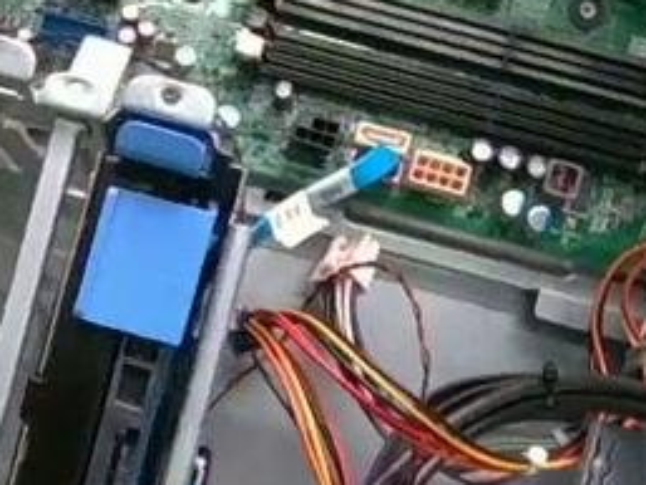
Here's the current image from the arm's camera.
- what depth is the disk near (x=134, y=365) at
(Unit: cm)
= 19.0
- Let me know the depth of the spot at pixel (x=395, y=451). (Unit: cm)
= 29.2
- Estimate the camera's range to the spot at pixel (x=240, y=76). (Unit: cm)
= 33.4
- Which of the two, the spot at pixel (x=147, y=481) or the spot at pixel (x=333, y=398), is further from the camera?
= spot at pixel (x=333, y=398)
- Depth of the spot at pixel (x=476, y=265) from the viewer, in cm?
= 35.2
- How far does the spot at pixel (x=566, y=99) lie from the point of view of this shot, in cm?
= 34.8
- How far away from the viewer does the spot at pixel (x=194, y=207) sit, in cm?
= 19.3
